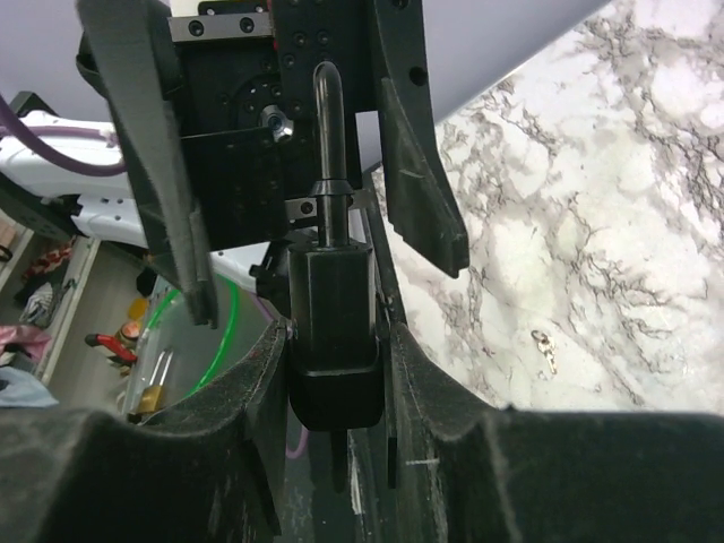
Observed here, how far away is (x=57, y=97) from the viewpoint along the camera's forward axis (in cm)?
58.5

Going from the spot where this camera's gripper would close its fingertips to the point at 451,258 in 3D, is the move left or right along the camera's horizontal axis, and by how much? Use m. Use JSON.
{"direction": "right", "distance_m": 0.033}

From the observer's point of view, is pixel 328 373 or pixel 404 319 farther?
pixel 404 319

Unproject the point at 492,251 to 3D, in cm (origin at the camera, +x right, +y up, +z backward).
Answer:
(13.7, 2.5, -47.9)

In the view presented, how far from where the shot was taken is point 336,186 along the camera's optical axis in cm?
11.6

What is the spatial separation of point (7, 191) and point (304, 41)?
376 mm

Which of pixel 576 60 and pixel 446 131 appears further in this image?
pixel 446 131

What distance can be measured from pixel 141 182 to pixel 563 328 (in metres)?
0.352

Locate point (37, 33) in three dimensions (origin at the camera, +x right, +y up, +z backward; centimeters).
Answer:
(-39.6, 29.2, -53.0)

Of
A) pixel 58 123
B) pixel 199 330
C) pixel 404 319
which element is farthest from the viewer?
pixel 199 330

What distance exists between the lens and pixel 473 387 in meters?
0.418

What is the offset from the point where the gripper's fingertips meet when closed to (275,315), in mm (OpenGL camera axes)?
(-128, -41, -512)

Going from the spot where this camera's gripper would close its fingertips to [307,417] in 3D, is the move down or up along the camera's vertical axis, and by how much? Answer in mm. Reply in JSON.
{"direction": "down", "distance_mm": 19}

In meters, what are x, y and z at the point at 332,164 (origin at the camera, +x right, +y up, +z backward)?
(-0.009, 0.029, -0.116)

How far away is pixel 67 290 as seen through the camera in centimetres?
214.3

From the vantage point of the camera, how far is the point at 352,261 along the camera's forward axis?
4.48 inches

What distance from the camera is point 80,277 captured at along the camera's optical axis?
2.176 meters

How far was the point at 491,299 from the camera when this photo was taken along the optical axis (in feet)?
1.482

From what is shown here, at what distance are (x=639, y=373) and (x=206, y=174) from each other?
1.116 feet

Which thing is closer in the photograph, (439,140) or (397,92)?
(397,92)

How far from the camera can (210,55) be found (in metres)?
0.179

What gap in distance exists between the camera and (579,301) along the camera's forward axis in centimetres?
39.4

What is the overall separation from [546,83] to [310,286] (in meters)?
0.558

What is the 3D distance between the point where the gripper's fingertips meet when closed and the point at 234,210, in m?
0.068

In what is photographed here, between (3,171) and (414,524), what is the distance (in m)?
0.471

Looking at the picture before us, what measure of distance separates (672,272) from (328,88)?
35.7 centimetres

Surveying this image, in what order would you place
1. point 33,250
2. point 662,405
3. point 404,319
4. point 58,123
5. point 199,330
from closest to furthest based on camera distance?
point 662,405
point 58,123
point 404,319
point 199,330
point 33,250
